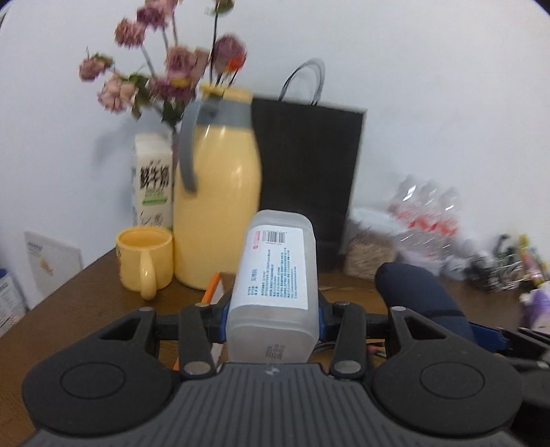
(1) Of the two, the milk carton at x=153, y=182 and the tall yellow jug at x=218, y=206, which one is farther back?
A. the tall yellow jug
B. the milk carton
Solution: B.
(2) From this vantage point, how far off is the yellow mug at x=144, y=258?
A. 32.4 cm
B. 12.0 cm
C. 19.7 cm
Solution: A.
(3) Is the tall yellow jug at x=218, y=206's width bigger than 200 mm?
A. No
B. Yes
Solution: A.
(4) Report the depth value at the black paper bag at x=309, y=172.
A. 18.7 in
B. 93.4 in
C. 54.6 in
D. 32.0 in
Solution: A.
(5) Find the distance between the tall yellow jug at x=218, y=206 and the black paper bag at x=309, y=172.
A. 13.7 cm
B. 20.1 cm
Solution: B.
